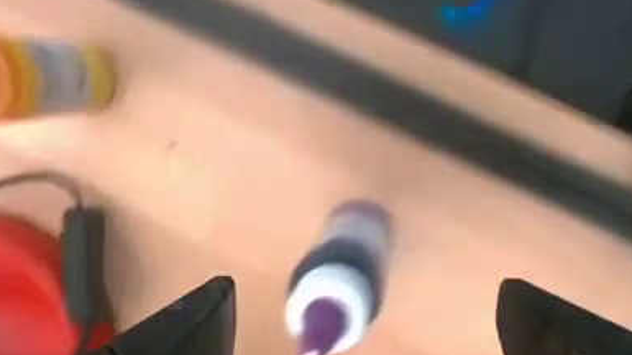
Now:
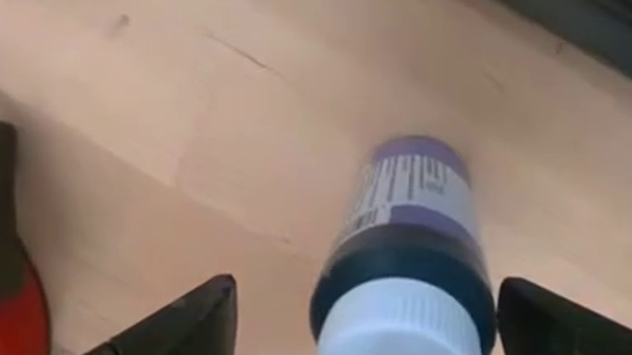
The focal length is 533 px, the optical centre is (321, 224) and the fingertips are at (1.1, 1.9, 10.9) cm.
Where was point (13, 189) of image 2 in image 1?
[104, 252]
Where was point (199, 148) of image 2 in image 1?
[221, 220]
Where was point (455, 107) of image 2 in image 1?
[375, 184]
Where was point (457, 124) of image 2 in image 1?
[377, 194]
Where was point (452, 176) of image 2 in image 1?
[377, 225]
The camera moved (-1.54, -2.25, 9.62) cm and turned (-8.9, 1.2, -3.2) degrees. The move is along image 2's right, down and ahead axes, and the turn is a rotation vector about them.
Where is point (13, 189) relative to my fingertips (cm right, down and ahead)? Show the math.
Match in image 1: (104, 252)
Lens distortion: small
With the camera's turn undone = (104, 252) rotated by (8.9, -1.2, 3.2) degrees = (91, 156)
Disparity in x = 91 - 13 = 78 px
Pixels from centre = 91 - 321 = -230 px
Depth = (focal length * move right - pixels from centre * move ahead) / disparity = (533 * (-1.54) - (-230) * 9.62) / 78 = (-820.82 - (-2212.6)) / 78 = 1391.78 / 78 = 17.8 cm
Right of the camera = (x - centre x) * depth / focal length = (13 - 321) * 17.8 / 533 = -10.3 cm
Down from the camera = (y - centre y) * depth / focal length = (189 - 224) * 17.8 / 533 = -1.2 cm
From the fingertips = (right, down, depth) - fingertips = (-10.3, -1.2, 17.8) - (1.1, 1.9, 10.9) = (-11.4, -3.1, 6.9) cm
Between the fingers? no
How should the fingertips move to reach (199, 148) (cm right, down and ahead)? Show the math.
Match in image 1: (221, 220)
Lens distortion: small
With the camera's turn undone = (221, 220) rotated by (8.9, -1.2, 3.2) degrees = (211, 130)
Disparity in y = 130 - 148 = -18 px
Pixels from centre = 130 - 224 = -94 px
Depth = (focal length * move down - pixels from centre * move ahead) / disparity = (533 * (-2.25) - (-94) * 9.62) / (-18) = (-1199.25 - (-904.28)) / (-18) = -294.97 / (-18) = 16.4 cm
Right of the camera = (x - centre x) * depth / focal length = (199 - 321) * 16.4 / 533 = -3.8 cm
Down from the camera = (y - centre y) * depth / focal length = (148 - 224) * 16.4 / 533 = -2.3 cm
From the fingertips = (right, down, depth) - fingertips = (-3.8, -2.3, 16.4) - (1.1, 1.9, 10.9) = (-4.9, -4.2, 5.5) cm
Between the fingers? no
